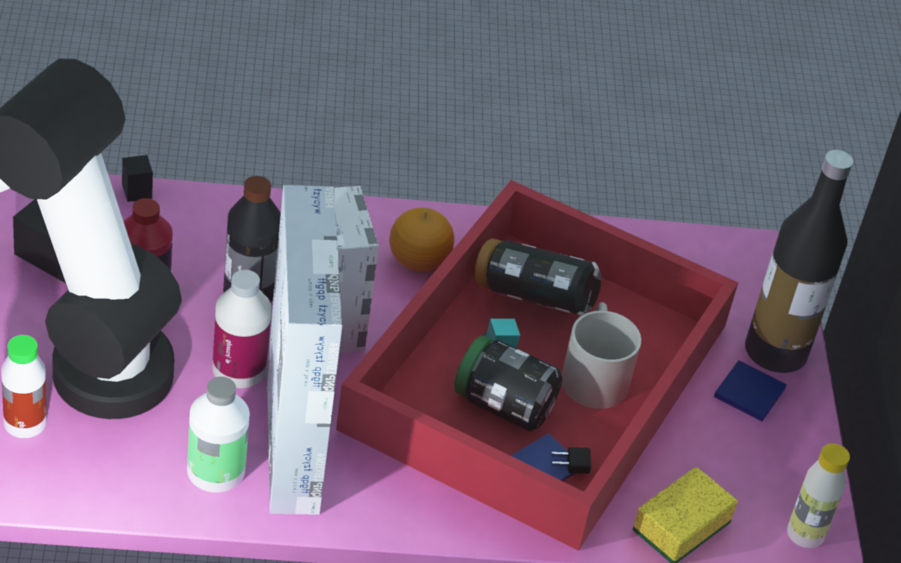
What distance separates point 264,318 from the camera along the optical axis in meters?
2.324

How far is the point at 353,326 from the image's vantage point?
2409mm

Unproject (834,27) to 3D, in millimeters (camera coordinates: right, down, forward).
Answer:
(725, -479, 4051)

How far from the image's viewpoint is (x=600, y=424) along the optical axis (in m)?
2.404

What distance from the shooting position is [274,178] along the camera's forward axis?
3.571 m

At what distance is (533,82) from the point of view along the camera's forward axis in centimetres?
382.9

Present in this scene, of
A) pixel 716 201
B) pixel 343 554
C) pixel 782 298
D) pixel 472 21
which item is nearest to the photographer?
pixel 343 554

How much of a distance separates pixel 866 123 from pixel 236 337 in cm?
185.2

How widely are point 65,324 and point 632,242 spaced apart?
676mm

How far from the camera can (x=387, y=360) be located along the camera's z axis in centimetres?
237.2

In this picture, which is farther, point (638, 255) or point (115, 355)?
point (638, 255)

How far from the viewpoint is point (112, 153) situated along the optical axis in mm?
3568

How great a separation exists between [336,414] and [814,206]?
0.573 metres

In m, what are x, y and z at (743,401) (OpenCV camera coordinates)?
(0.335, 0.137, 2.448)

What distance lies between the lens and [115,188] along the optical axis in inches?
101.78

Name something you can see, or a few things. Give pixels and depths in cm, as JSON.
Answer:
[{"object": "sponge", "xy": [684, 515], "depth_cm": 227.9}]

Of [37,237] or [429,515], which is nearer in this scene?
[429,515]

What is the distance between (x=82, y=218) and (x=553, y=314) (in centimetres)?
60.6
